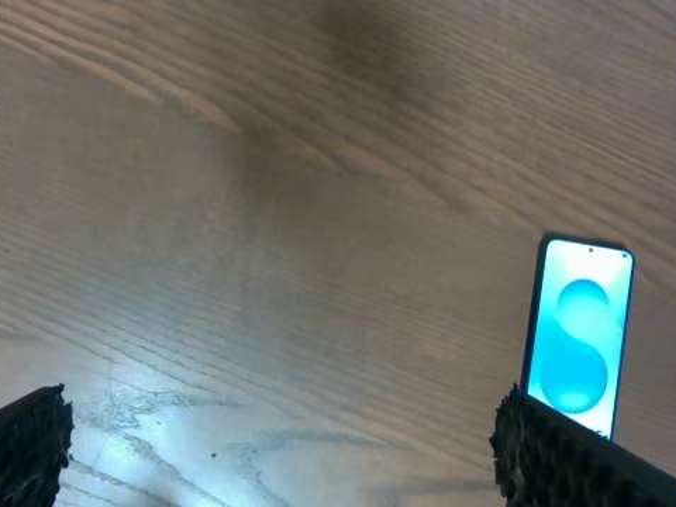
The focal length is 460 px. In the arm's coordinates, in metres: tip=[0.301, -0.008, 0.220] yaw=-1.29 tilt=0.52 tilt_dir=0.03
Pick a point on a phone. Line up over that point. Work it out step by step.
Phone: at (585, 268)
Going straight down, the gripper lands at: (238, 316)
Offset right in the image ≈ 0.261 m
Offset up in the image ≈ 0.037 m
Image right, in the arm's axes = (cos(yaw), sin(yaw)) = (cos(-1.29), sin(-1.29)) = (0.277, -0.961)
Image up, in the arm's axes = (-sin(yaw), cos(yaw)) = (0.961, 0.277)
Move = offset right · image right + offset up · image up = 0.261 · (0.277, -0.961) + 0.037 · (0.961, 0.277) = (0.108, -0.241) m
New position = tip + move = (0.301, -0.008) + (0.108, -0.241) = (0.409, -0.249) m
Length of the move = √(0.108² + (-0.241)²) = 0.264 m
Lined up before the move (within 0.02 m)? 0.264 ≥ 0.02, so no
